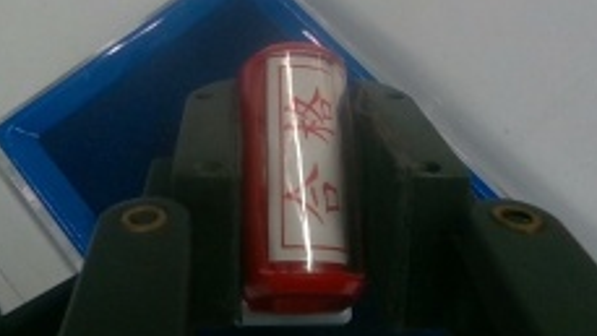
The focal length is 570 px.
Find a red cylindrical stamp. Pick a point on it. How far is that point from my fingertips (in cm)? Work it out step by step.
Where the fingertips would meet: at (288, 131), depth ≈ 11.2 cm
Red cylindrical stamp: at (303, 280), depth ≈ 7.8 cm
Forward = object depth - fingertip depth = 7.8 - 11.2 = -3.4 cm
Right of the fingertips ≈ -0.1 cm
Down from the fingertips ≈ 1.8 cm
Straight-line distance = √(forward² + right² + down²) = √((-3.4)² + (-0.1)² + 1.8²) = 3.8 cm
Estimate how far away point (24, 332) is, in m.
0.063
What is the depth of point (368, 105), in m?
0.091
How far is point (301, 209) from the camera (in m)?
0.082
